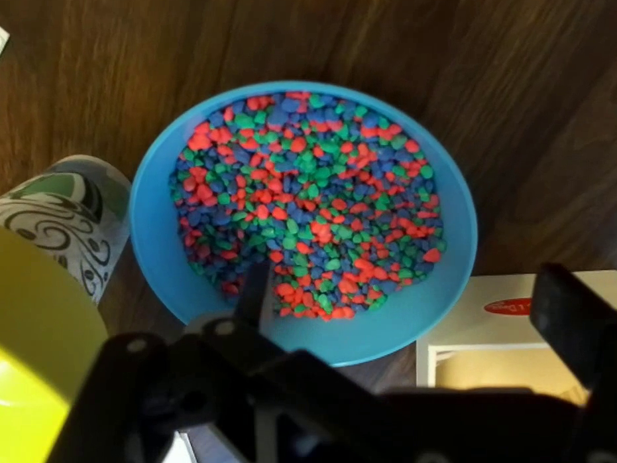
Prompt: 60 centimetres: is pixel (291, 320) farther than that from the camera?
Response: no

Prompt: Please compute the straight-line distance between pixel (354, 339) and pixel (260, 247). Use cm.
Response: 8.0 centimetres

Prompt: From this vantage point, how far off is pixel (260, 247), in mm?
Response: 290 millimetres

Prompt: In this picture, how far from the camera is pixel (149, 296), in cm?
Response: 37.1 centimetres

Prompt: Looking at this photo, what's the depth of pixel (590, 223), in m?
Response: 0.304 metres

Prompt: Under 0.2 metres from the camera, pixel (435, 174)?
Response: no

